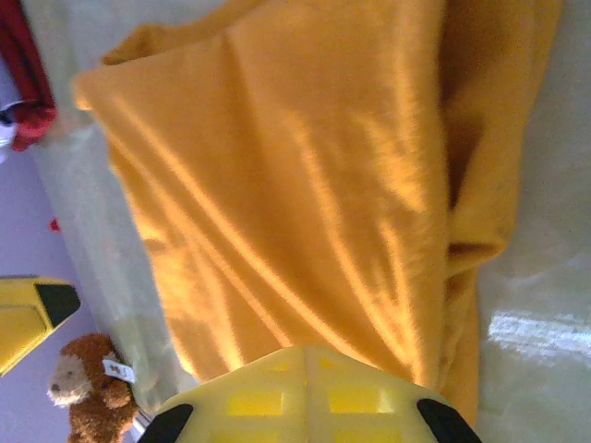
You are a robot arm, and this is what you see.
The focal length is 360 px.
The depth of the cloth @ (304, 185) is 12.2 centimetres.
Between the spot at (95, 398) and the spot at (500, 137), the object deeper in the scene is the spot at (95, 398).
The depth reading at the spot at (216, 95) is 14.3 centimetres.
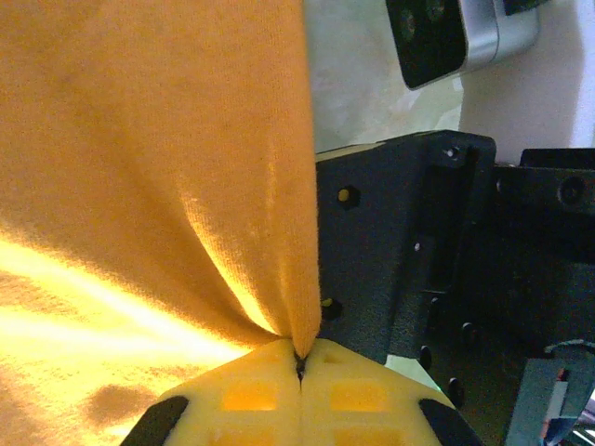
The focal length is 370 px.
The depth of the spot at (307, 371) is 7.3 centimetres.
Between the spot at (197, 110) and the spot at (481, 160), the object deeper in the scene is the spot at (197, 110).
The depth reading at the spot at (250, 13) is 12.4 centimetres.
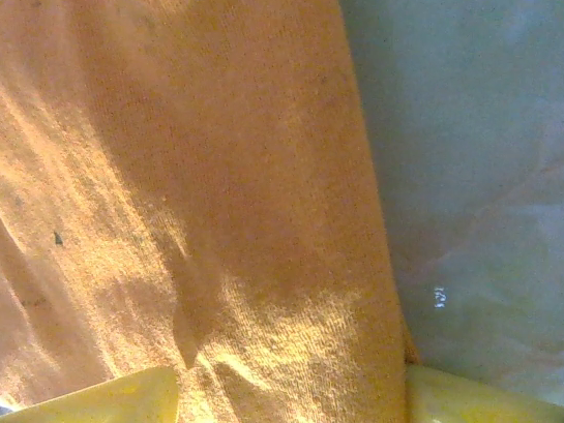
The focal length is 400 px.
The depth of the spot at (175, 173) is 8.5 centimetres.
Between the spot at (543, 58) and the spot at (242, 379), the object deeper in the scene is the spot at (242, 379).
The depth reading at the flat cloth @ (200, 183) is 8.3 centimetres.
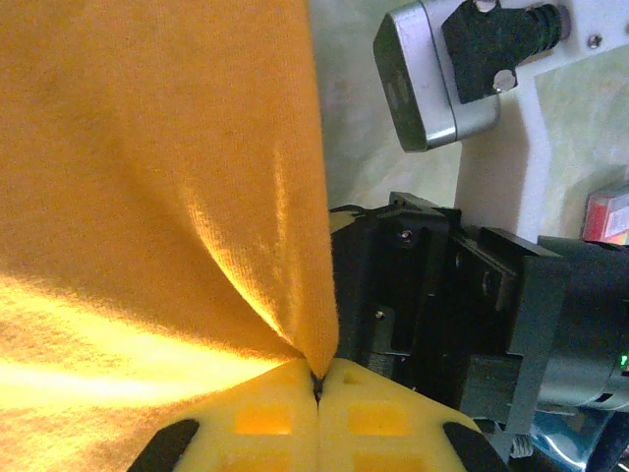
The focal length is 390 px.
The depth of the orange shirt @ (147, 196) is 12.8 centimetres.
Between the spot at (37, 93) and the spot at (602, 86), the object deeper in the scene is the spot at (602, 86).
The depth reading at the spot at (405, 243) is 10.7 centimetres.
